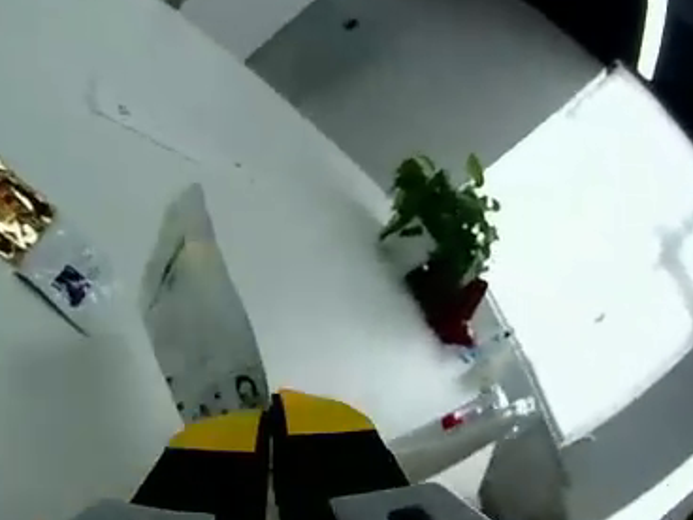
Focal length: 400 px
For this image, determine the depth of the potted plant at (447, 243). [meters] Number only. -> 1.00
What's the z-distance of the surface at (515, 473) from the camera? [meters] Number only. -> 1.41
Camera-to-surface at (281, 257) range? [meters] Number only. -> 0.51
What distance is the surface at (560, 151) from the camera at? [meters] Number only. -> 2.34
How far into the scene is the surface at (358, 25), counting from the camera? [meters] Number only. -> 3.02
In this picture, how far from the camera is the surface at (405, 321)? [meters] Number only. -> 0.88
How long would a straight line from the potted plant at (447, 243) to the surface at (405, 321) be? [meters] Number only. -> 0.24
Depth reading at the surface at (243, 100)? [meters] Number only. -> 0.79
